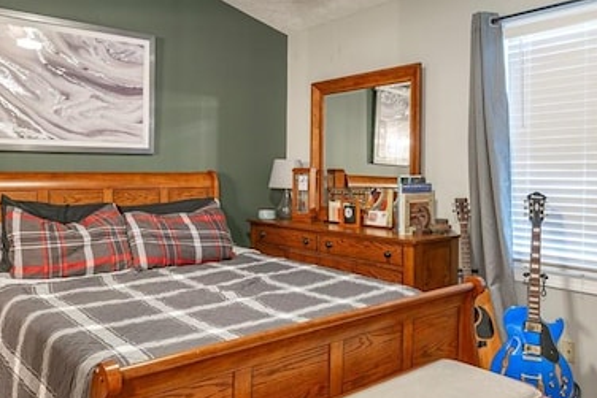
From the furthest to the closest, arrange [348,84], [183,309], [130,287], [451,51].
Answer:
[348,84] → [451,51] → [130,287] → [183,309]

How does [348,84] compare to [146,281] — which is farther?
[348,84]

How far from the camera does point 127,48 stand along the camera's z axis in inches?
149

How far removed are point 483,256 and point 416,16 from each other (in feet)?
5.31

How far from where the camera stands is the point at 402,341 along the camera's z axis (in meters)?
2.17

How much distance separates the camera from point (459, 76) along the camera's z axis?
338cm

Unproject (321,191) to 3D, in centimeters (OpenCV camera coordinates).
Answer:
(18, -6, 422)

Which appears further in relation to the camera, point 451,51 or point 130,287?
point 451,51

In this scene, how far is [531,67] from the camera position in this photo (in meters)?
3.07

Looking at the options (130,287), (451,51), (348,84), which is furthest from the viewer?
(348,84)

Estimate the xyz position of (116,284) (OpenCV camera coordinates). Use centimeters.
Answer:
(-86, 41, 271)

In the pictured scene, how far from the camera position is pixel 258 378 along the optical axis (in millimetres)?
1764

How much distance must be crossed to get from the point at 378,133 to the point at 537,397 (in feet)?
7.53

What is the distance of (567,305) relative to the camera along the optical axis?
2919 mm

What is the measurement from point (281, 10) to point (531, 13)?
1903 mm

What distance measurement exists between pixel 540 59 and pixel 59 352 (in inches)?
107

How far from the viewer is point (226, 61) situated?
4.28 m

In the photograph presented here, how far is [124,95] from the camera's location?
12.4 feet

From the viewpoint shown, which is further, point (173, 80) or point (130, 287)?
point (173, 80)

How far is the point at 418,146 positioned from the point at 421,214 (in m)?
0.48

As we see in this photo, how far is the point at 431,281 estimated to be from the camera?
10.7 feet

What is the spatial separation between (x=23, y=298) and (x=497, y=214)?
7.73 feet

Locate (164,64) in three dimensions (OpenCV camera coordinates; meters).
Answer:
(-0.94, -0.94, 3.98)
